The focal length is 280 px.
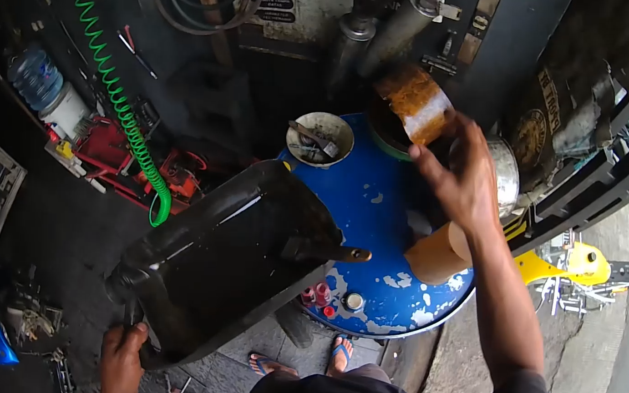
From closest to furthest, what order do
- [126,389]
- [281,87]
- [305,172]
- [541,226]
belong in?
[126,389] → [541,226] → [305,172] → [281,87]

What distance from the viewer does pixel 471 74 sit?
0.565 metres

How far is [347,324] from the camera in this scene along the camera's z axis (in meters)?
0.527

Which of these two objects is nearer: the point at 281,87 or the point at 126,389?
the point at 126,389

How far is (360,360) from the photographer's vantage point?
3.909ft

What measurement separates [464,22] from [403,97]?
0.859 ft

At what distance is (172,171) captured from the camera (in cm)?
104.1

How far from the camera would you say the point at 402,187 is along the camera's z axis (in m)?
0.669

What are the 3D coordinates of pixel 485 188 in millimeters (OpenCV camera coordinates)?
(187, -8, 266)

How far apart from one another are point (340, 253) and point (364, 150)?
1.479 feet

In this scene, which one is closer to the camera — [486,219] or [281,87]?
[486,219]

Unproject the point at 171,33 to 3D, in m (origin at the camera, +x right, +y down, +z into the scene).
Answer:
(-0.435, -0.495, 0.663)

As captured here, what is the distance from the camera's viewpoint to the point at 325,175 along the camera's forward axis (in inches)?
26.75

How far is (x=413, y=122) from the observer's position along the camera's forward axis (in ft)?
1.612

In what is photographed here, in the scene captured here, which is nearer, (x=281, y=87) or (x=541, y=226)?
(x=541, y=226)

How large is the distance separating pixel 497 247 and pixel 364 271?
13.69 inches

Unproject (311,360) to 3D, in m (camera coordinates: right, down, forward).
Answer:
(-0.016, 0.788, 1.184)

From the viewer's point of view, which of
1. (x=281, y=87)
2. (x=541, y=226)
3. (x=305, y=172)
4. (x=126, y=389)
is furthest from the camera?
(x=281, y=87)

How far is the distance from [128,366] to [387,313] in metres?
0.486

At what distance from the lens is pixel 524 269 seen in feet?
2.645

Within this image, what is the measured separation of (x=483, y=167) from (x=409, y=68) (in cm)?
31.3

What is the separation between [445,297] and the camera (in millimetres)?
551

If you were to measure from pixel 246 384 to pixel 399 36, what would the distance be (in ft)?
4.910
